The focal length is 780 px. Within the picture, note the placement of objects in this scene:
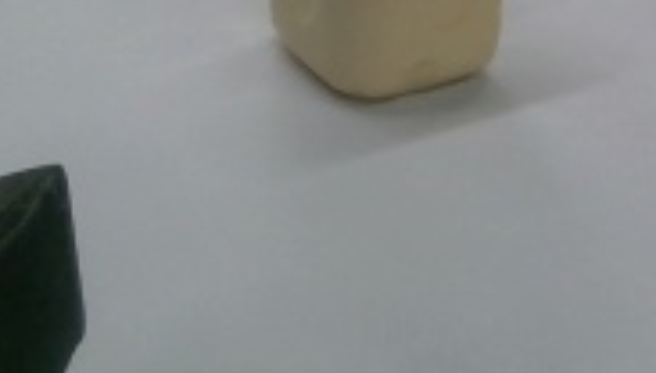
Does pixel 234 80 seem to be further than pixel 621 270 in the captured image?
Yes

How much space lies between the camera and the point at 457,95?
322 mm

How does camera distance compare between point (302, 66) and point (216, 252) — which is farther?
point (302, 66)

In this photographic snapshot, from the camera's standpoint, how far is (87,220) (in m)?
0.251

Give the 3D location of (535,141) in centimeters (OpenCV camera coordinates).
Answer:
(8.0, -1.7, 29.7)

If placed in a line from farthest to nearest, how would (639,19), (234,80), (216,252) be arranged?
(639,19) > (234,80) > (216,252)

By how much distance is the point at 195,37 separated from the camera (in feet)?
1.154

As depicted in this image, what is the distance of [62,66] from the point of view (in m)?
0.328

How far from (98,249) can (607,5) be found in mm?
295

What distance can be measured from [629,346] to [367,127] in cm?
12.7

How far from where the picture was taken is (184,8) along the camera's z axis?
0.376 metres

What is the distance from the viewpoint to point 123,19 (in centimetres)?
36.3

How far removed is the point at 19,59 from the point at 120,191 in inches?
4.20

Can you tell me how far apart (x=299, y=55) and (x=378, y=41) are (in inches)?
1.77

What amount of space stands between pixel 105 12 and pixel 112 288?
0.185m

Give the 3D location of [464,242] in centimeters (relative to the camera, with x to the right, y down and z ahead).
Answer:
(4.4, 1.8, 24.9)

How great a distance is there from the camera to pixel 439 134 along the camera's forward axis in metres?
0.298

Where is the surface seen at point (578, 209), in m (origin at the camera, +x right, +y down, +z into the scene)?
(0.086, 0.008, 0.264)

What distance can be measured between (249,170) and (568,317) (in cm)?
11.8

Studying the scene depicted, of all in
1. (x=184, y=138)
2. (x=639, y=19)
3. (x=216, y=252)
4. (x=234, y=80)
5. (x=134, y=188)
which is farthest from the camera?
(x=639, y=19)

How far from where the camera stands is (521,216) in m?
0.261

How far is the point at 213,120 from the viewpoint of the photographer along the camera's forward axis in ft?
0.983
